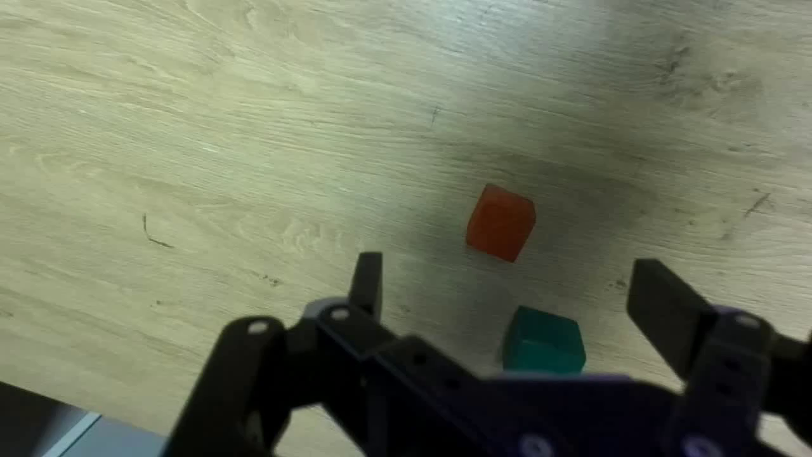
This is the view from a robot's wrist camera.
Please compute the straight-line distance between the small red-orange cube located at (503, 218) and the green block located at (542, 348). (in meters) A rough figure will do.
0.11 meters
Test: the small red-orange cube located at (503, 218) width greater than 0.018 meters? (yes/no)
Yes
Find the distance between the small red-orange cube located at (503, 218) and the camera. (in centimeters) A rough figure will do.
34 centimeters
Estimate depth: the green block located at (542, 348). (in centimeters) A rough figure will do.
36 centimeters
